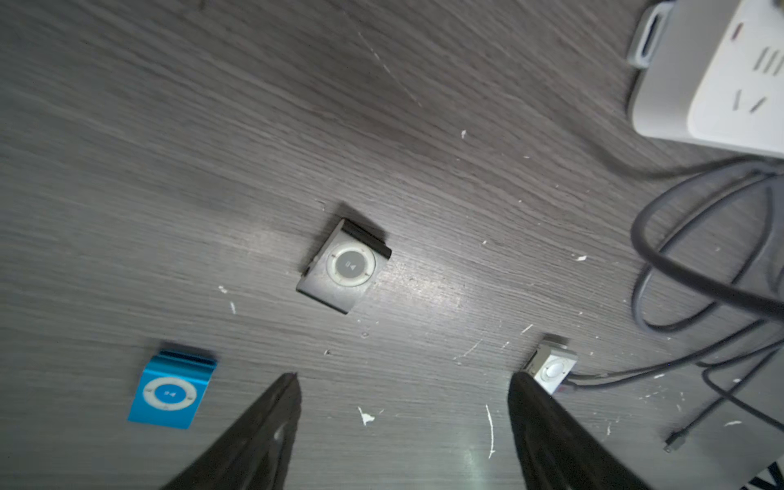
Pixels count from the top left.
<question>Along the gripper's forward direction, how far do the fingertips have left to the power strip at column 721, row 76?</question>
<answer>about 5.8 cm</answer>
<question>Is the power strip at column 721, row 76 left or right of the gripper, and by how much?</question>
<answer>right 12.5 cm</answer>
<question>How much should the hand move up or down, in its own frame, to line up with the power strip at column 721, row 76?</question>
<answer>up 9.2 cm</answer>
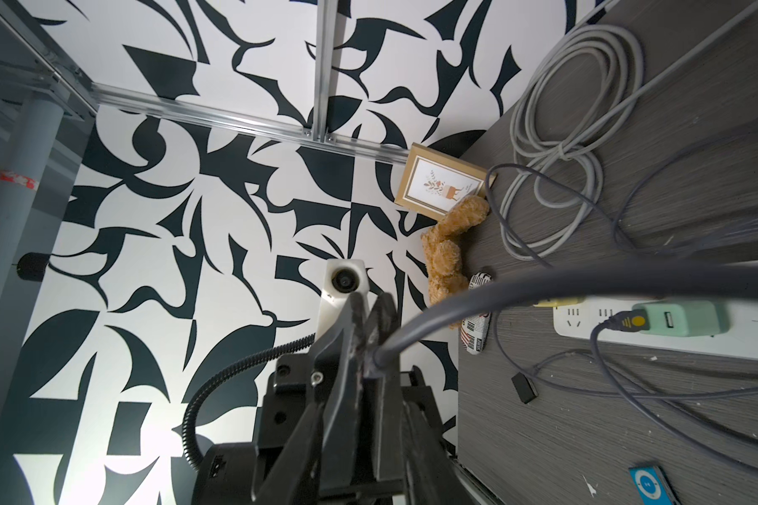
<question>Along the gripper's forward direction, how far do the fingertips have left to the green charger at column 676, row 318?</question>
<answer>about 12.7 cm</answer>
<question>Is the green charger at column 676, row 318 left or right of the gripper, and by how much?</question>
<answer>right 25.6 cm</answer>
